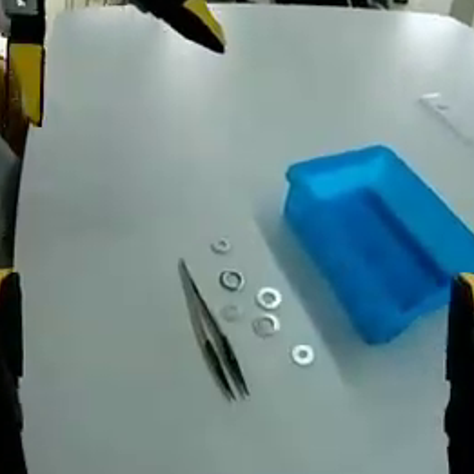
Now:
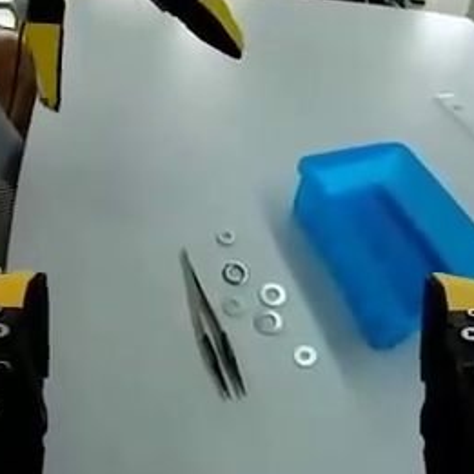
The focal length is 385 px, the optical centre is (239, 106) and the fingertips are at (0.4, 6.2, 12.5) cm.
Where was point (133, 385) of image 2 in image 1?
[139, 393]
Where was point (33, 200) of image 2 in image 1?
[32, 220]
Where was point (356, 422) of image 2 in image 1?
[359, 417]
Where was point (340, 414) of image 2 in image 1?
[341, 412]
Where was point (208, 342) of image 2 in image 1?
[210, 347]
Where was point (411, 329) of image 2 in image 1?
[405, 325]
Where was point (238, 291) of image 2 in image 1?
[236, 296]
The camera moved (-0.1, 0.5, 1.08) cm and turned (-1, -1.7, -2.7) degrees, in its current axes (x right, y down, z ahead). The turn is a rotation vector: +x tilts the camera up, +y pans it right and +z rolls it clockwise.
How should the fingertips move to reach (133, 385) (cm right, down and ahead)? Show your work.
Match in image 1: (139, 393)
Lens distortion: too large to triangulate
Estimated depth ~ 18.2 cm
Right of the camera ~ -6.5 cm
Down from the camera ~ 17.0 cm
From the fingertips = (right, down, depth) - fingertips = (-6.5, 17.0, 18.2) - (0.4, 6.2, 12.5) = (-6.9, 10.8, 5.7) cm
Between the fingers? no
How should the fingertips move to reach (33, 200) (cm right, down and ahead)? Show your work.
Match in image 1: (32, 220)
Lens distortion: too large to triangulate
Estimated depth ~ 29.0 cm
Right of the camera ~ -17.7 cm
Down from the camera ~ 8.1 cm
From the fingertips = (right, down, depth) - fingertips = (-17.7, 8.1, 29.0) - (0.4, 6.2, 12.5) = (-18.1, 1.9, 16.5) cm
Between the fingers? no
